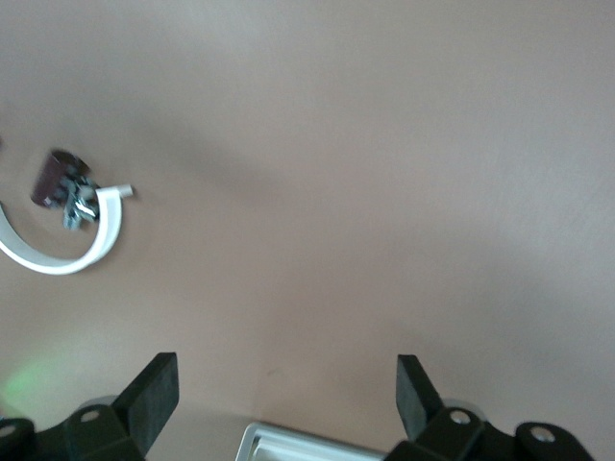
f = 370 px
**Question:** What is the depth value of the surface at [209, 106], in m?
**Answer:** 0.376 meters

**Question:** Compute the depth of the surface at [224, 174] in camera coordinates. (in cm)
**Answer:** 39.3 centimeters

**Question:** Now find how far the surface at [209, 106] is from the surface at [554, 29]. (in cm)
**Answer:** 32.3 centimeters

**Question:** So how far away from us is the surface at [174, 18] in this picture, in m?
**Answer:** 0.357 meters

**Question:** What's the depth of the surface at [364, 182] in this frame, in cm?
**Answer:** 37.8 centimeters

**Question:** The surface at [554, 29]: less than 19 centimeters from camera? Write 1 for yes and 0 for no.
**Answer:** 0

